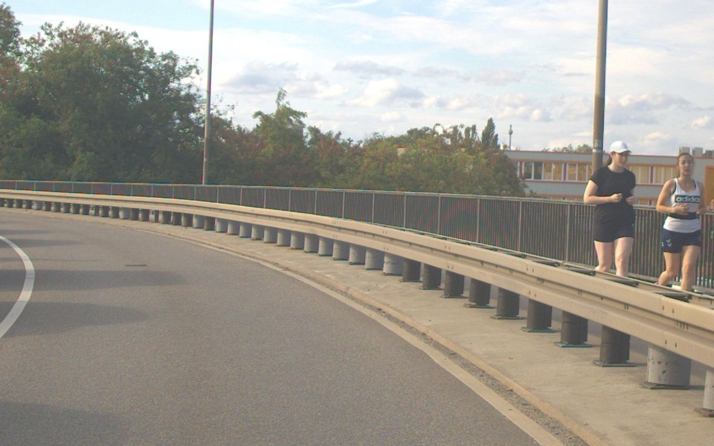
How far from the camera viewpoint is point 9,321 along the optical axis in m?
17.5

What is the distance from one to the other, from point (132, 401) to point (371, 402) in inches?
61.9

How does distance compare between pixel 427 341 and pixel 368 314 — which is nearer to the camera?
pixel 427 341

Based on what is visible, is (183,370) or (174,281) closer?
(183,370)

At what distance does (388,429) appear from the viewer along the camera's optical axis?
10624mm

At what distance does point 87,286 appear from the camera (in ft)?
74.3

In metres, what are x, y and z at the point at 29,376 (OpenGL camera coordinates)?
(-2.39, -1.11, -13.12)

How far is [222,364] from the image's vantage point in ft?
45.5

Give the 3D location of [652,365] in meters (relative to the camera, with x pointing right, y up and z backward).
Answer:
(2.15, -1.03, -13.08)

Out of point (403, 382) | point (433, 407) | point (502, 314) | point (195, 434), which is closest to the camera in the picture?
point (195, 434)

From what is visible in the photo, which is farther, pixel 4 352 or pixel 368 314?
pixel 368 314

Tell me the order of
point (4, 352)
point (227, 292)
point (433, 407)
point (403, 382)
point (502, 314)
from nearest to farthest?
point (433, 407) < point (403, 382) < point (4, 352) < point (502, 314) < point (227, 292)

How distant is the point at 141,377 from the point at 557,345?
139 inches

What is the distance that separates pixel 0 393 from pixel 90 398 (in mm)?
624

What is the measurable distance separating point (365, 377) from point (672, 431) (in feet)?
11.3

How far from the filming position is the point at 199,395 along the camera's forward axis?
12.0 meters

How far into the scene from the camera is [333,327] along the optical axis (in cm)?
1727

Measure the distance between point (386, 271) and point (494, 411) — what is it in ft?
42.8

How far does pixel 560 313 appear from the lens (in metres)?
15.3

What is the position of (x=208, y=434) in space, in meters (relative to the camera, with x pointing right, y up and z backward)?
(-0.86, -1.22, -10.40)

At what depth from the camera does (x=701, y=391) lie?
37.6 feet

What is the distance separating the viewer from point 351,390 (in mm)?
12439

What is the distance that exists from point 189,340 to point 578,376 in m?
4.48
